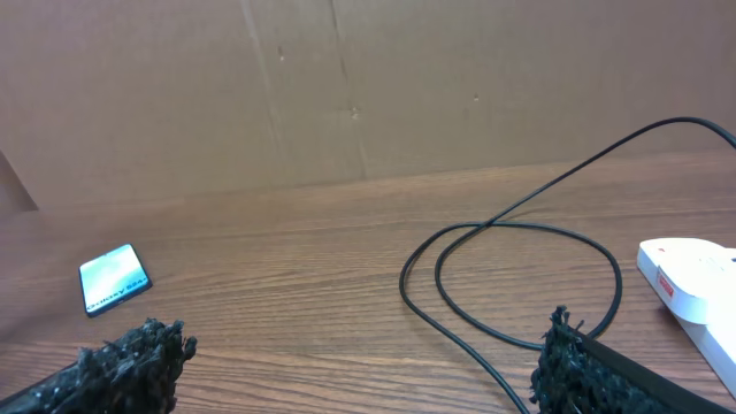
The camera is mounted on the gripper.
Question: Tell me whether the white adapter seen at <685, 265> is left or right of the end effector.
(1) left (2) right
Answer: (2) right

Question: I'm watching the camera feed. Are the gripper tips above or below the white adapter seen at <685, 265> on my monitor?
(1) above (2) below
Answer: (2) below

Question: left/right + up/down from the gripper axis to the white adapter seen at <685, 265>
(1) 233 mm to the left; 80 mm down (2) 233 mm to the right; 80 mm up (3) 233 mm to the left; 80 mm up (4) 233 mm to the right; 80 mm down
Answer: (4) 233 mm to the right; 80 mm down

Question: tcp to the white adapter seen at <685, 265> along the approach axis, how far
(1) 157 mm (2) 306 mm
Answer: (1) 157 mm

